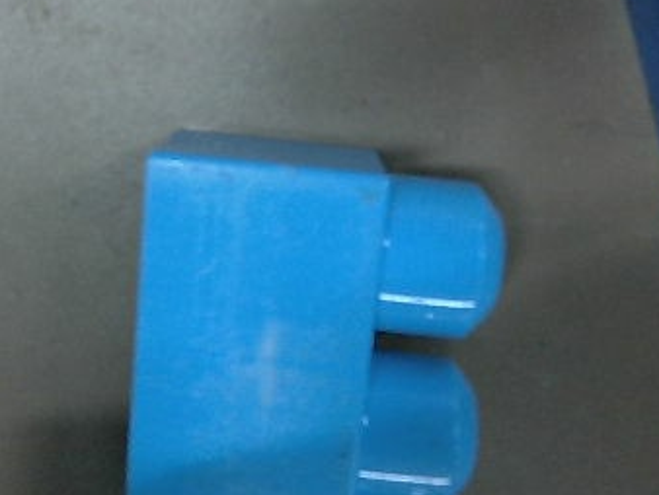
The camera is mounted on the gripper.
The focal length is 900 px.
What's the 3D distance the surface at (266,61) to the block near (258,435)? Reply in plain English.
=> approx 66 millimetres
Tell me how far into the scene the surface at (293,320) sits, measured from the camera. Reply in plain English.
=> Roughly 144 millimetres.
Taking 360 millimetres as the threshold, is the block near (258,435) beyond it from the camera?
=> nope
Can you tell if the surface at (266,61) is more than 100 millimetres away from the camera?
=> yep
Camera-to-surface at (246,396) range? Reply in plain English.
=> It's 147 millimetres away.
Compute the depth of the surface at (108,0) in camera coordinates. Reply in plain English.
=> 161 millimetres.
